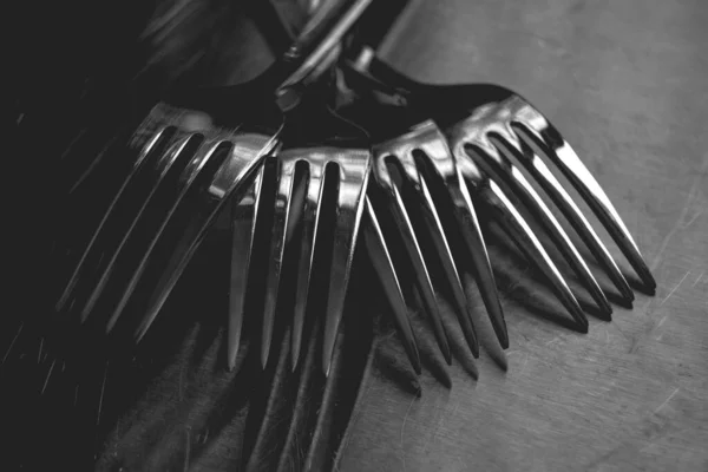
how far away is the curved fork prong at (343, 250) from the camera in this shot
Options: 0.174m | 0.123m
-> 0.174m
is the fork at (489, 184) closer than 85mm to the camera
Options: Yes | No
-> No
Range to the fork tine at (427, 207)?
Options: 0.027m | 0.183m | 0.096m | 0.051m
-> 0.183m
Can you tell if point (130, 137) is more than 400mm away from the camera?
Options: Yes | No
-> No
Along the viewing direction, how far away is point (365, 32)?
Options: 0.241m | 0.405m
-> 0.241m
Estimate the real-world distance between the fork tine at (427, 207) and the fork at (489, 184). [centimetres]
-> 1.4cm.
